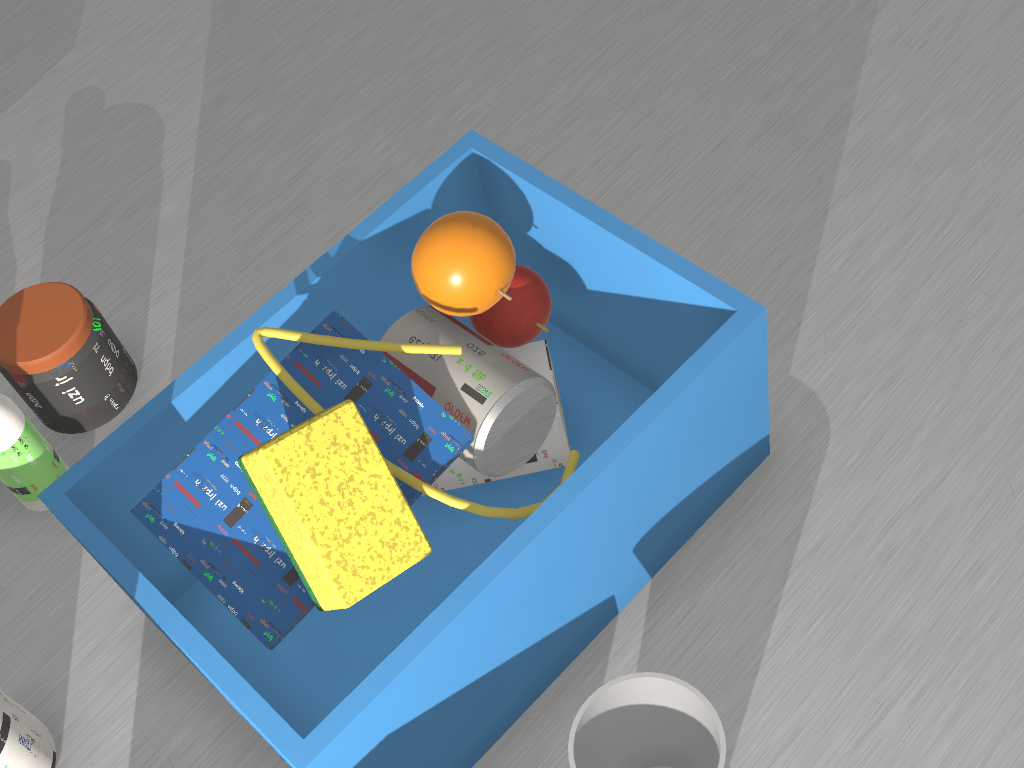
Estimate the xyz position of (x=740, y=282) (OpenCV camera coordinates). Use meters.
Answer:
(0.177, -0.079, 1.044)

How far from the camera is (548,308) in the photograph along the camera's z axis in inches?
37.05

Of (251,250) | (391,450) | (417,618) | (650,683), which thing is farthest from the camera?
(251,250)

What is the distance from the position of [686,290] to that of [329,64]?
563 millimetres

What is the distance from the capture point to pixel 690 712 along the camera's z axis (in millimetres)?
765

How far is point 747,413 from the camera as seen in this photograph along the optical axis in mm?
883

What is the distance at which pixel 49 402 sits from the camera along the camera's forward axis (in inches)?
40.40

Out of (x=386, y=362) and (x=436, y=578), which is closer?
(x=386, y=362)

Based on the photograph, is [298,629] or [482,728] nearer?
[482,728]

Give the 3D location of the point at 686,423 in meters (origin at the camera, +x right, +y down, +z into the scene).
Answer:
(0.106, 0.024, 0.821)

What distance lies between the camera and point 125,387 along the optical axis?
1063 millimetres

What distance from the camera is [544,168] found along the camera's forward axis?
1.148 m

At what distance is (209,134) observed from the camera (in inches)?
48.97

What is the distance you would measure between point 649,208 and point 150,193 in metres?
0.452

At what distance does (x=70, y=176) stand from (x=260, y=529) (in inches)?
22.42

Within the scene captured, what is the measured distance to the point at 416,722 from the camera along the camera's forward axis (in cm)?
76.7

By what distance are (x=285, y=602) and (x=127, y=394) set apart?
0.335 meters
